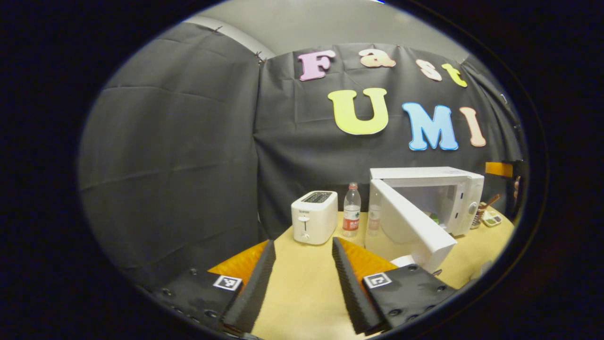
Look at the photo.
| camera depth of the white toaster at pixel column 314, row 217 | 474 millimeters |
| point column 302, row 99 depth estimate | 867 millimeters |
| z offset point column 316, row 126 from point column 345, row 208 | 264 millimeters |
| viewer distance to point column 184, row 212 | 503 millimeters |
